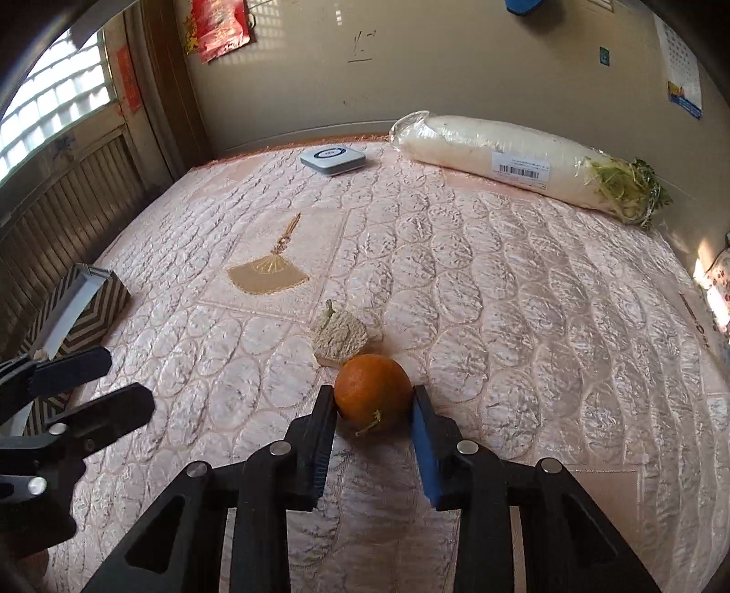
* **straight-line distance the orange at pixel (373, 392) to the pale plastic package at pixel (551, 165):** 263 millimetres
